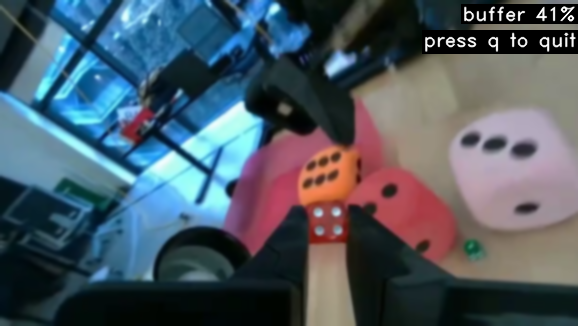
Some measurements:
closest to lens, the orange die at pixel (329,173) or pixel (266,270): pixel (266,270)
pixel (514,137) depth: 0.27 m
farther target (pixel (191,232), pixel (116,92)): pixel (116,92)
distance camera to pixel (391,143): 0.48 m
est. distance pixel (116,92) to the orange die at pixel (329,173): 3.63 m
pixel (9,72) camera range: 3.19 m
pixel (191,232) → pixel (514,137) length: 0.35 m
